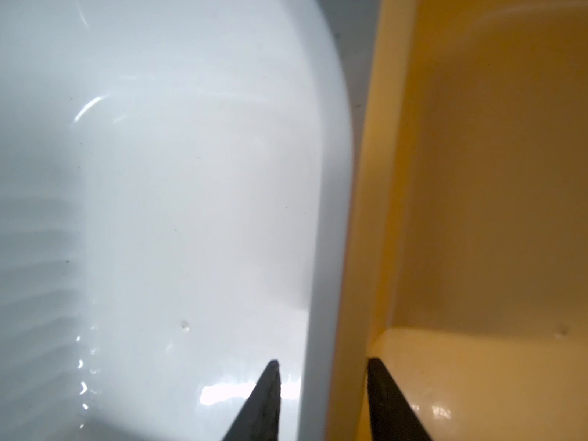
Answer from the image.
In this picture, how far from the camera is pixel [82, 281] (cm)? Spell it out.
Fifteen centimetres
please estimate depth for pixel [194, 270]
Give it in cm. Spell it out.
Thirteen centimetres
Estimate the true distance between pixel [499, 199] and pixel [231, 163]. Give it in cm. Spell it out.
Twelve centimetres
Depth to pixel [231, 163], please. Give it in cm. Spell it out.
Twelve centimetres
